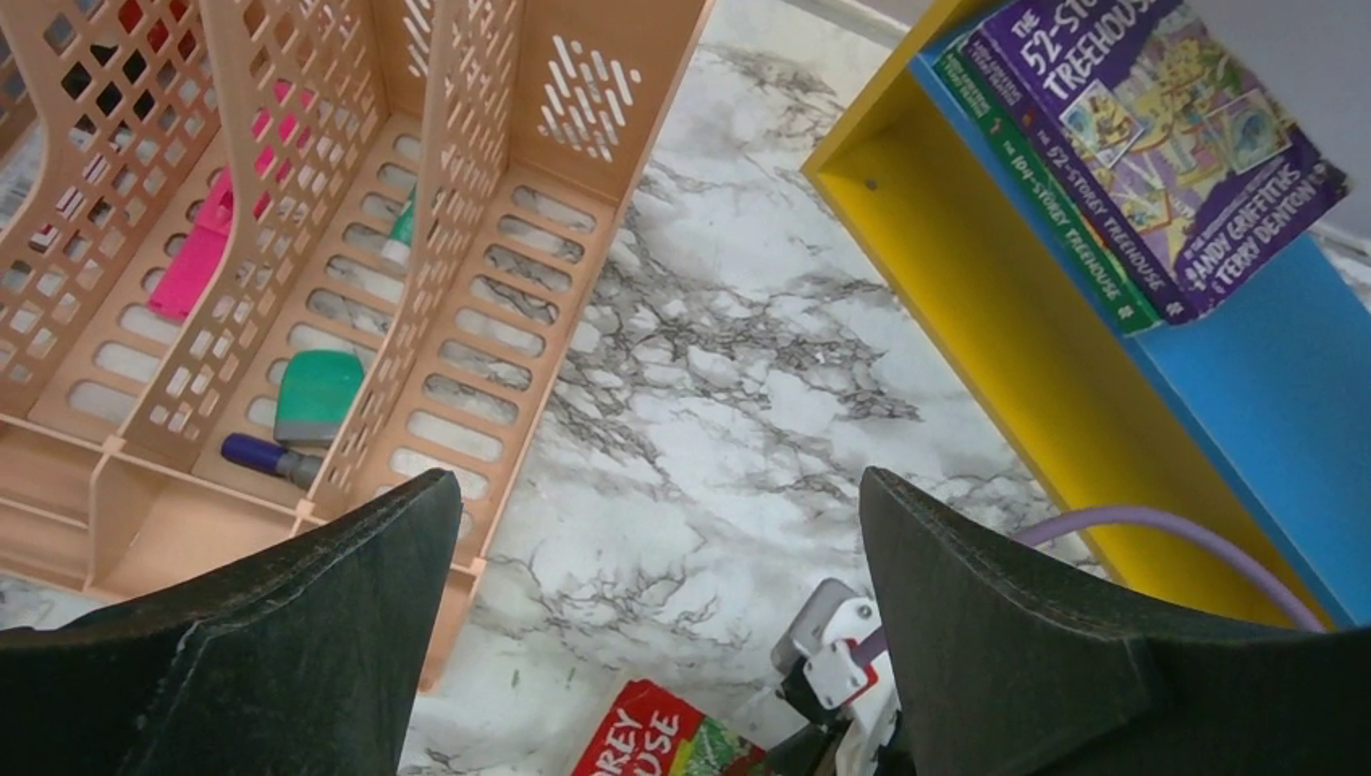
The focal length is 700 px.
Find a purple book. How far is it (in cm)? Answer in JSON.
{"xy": [1197, 177], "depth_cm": 37.9}
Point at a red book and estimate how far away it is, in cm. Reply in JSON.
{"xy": [658, 739], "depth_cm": 38.9}
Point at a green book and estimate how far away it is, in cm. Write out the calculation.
Pixel: (1130, 307)
Edge pixels: (944, 54), (1144, 328)
Apparent size = √((1144 - 944)² + (328 - 54)²) = 339 px
Actual size ≈ 19.3 cm
Distance = focal length · actual size / apparent size = 700 · 19.3 / 339 = 39.9 cm
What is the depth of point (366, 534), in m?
0.11
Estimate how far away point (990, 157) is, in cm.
41.1
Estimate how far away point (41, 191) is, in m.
0.31
